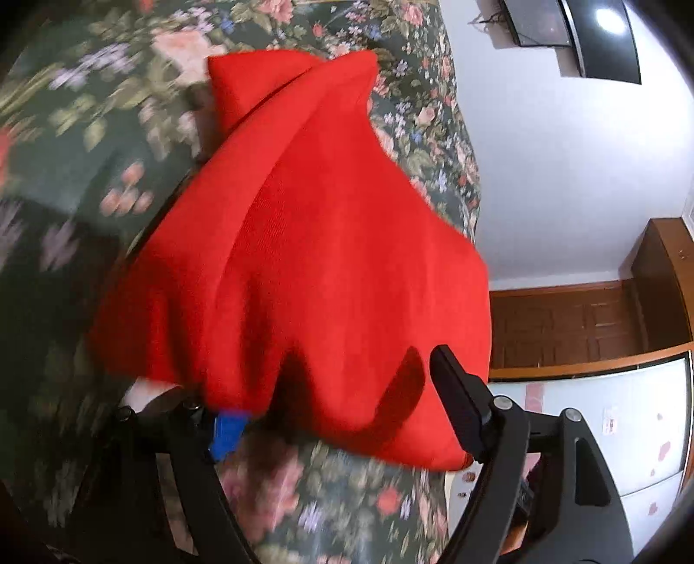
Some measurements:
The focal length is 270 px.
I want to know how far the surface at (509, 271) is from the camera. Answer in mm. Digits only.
1975
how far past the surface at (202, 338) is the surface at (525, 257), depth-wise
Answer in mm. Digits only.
1714
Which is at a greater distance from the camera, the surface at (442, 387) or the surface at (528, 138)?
surface at (528, 138)
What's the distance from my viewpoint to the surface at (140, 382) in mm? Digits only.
61
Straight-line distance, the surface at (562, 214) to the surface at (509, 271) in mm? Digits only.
753
